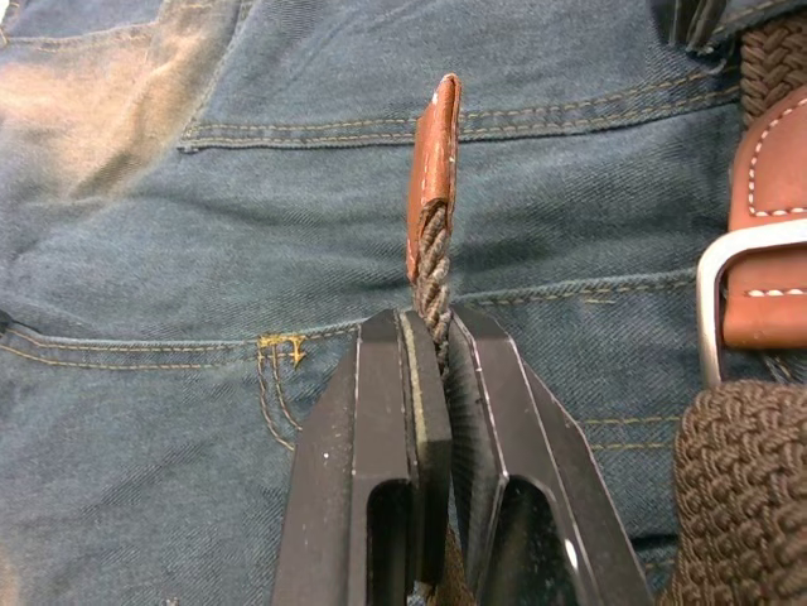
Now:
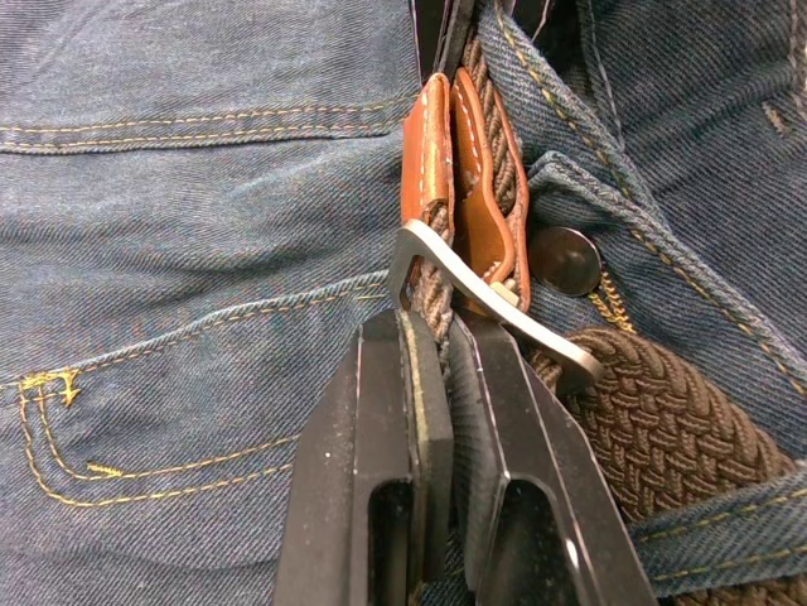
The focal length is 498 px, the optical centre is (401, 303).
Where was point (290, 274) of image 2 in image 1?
[507, 270]
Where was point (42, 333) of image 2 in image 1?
[274, 300]
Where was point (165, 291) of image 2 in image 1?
[387, 276]
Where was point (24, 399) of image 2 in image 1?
[261, 355]
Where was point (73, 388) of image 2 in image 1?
[300, 351]
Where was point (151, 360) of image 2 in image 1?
hidden
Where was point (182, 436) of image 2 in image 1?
hidden
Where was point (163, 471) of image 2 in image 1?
hidden
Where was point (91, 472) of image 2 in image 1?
hidden
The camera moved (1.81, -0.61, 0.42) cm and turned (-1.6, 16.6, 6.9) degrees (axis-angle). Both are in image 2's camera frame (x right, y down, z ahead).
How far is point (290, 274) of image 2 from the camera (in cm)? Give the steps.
Match in image 1: (507, 270)
Lens distortion: small
Without the rotation = (507, 270) rotated by (1.6, -16.6, -6.9) degrees = (356, 253)
Shift in x = 356 - 290 = 66 px
Pixels from centre = 356 - 401 = -45 px
Depth = (focal length · move right - pixels from centre · move ahead) / shift = (498 · 1.81 - (-45) · 0.42) / 66 = (901.38 - (-18.9)) / 66 = 920.28 / 66 = 13.9 cm
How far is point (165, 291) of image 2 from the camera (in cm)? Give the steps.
Match in image 1: (387, 276)
Lens distortion: small
Without the rotation = (387, 276) rotated by (1.6, -16.6, -6.9) degrees = (233, 271)
Shift in x = 233 - 165 = 68 px
Pixels from centre = 233 - 401 = -168 px
Depth = (focal length · move right - pixels from centre · move ahead) / shift = (498 · 1.81 - (-168) · 0.42) / 68 = (901.38 - (-70.56)) / 68 = 971.94 / 68 = 14.3 cm
